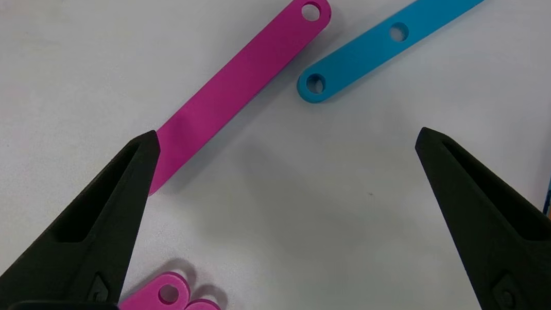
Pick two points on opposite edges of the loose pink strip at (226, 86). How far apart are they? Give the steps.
Real size ≈ 2.0 cm
Edges: (215, 74), (245, 105)
Apparent size = √((245 − 215)² + (105 − 74)²) = 43 px
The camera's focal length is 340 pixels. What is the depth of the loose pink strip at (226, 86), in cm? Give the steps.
Distance from the camera = focal length × real size ÷ apparent size = 340 × 2.0 ÷ 43 = 15.8 cm
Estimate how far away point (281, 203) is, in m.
0.174
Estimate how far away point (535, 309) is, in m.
0.071
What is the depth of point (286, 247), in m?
0.174
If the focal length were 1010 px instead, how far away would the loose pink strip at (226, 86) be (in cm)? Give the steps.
Distance from the camera = focal length × real size ÷ apparent size = 1010 × 2.0 ÷ 43 = 47.0 cm
